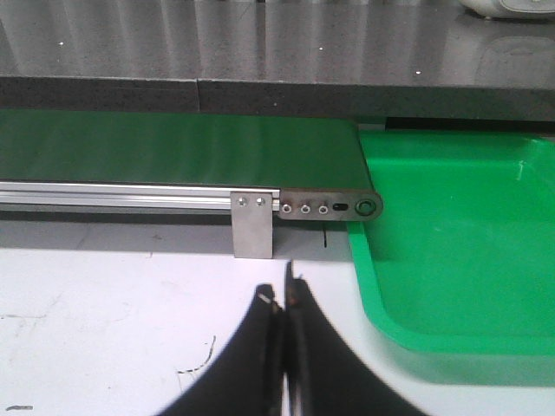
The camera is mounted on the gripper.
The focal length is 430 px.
What lateral offset separates the flat green conveyor belt @ [174, 147] from the gripper's fingertips? Answer in a sentence.
It's 3.8 inches left.

How far to go forward till I'm level with the flat green conveyor belt @ [174, 147]? Tell me briefly.
Roughly 11.3 inches.

Is the bright green plastic tray @ [460, 251] sitting left or right of the fingertips? Tell me briefly.
From what I can see, right.

How far should I advance the hand so its fingertips are level with the bright green plastic tray @ [460, 251]? Tell me briefly.
About 9.6 inches.

